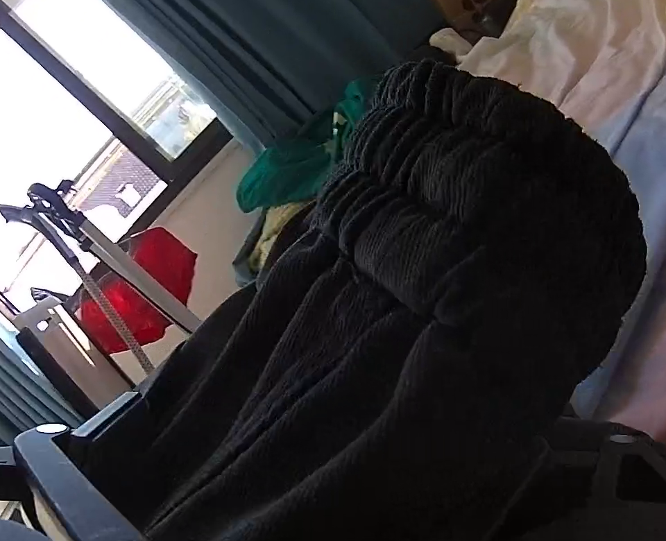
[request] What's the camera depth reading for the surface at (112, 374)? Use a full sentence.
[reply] Measured from the camera, the surface at (112, 374) is 1.28 meters away.
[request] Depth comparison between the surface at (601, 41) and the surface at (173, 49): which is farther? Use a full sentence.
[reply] For the surface at (601, 41) versus the surface at (173, 49), the deeper object is the surface at (173, 49).
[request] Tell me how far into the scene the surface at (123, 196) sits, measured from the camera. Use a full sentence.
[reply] In this image, the depth of the surface at (123, 196) is roughly 1.86 meters.
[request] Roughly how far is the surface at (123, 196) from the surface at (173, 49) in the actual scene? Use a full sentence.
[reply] The vector from the surface at (123, 196) to the surface at (173, 49) has a length of 0.60 meters.
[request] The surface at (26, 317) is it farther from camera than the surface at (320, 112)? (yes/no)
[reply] no
